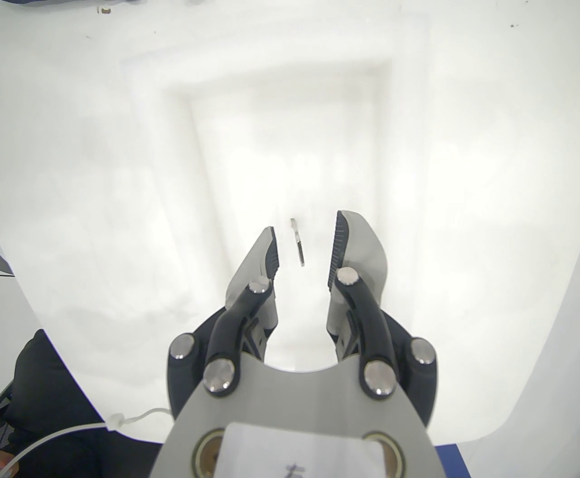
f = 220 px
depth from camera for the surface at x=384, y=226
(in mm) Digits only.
159
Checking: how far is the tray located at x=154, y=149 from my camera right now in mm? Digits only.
165
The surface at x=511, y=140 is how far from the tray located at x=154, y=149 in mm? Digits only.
254
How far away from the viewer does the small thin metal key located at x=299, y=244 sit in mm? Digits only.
173
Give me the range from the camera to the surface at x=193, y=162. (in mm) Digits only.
166
